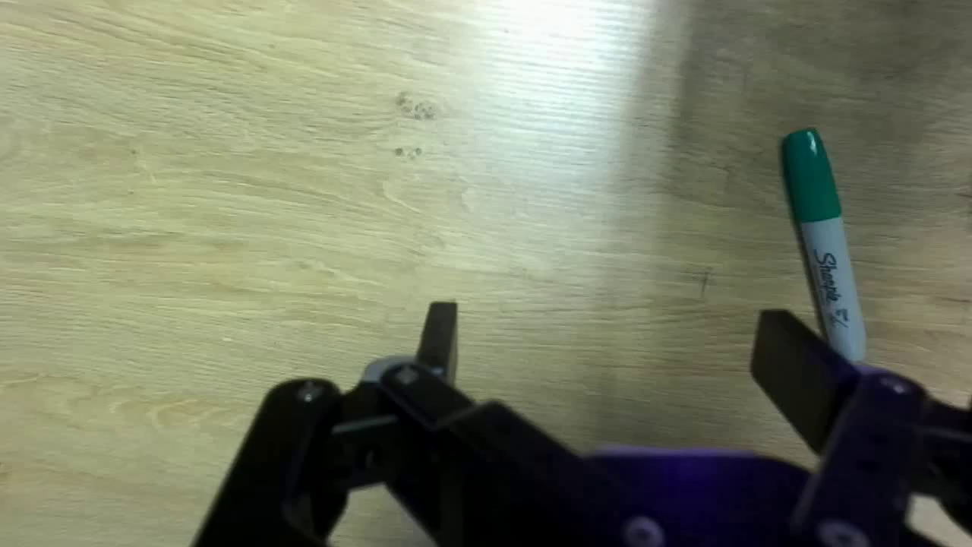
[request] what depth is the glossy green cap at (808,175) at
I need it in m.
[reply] 0.305
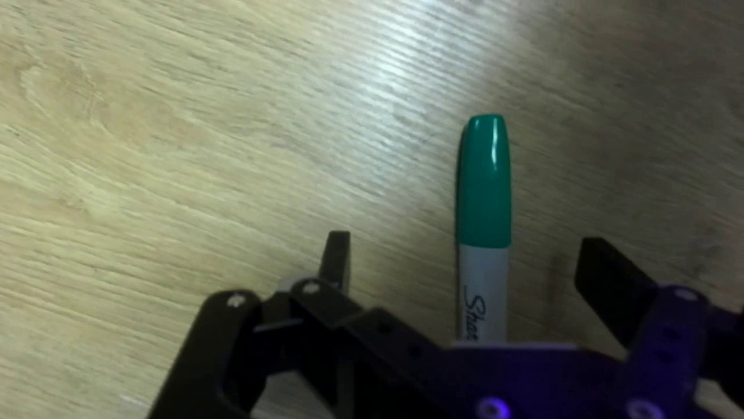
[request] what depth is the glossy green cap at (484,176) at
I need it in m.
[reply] 0.160
